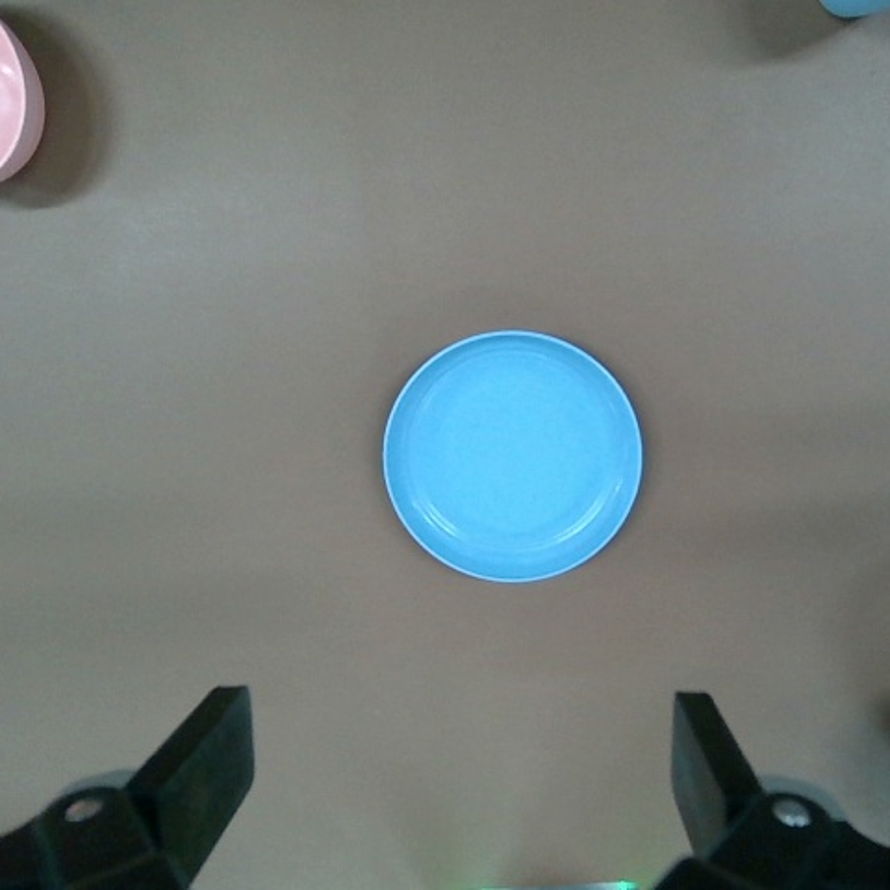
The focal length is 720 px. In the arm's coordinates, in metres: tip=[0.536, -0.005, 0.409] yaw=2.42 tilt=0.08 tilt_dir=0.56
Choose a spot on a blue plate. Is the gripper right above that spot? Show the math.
Blue plate: at (514, 449)
Going straight down, the gripper lands at: (509, 423)
Error right in the image: about 0.004 m
Error up in the image: about -0.022 m
Image right, in the arm's axes = (cos(yaw), sin(yaw)) = (cos(2.42), sin(2.42)) = (-0.751, 0.661)
Image up, in the arm's axes = (-sin(yaw), cos(yaw)) = (-0.661, -0.751)
Move = error right * image right + error up * image up = 0.004 * (-0.751, 0.661) + (-0.022) * (-0.661, -0.751) = (0.012, 0.019) m
Target = tip + move = (0.536, -0.005) + (0.012, 0.019) = (0.548, 0.014) m
Length of the move = sqrt(0.012^2 + 0.019^2) = 0.022 m
Lined up (within 0.02 m)? 0.022 >= 0.02, so no
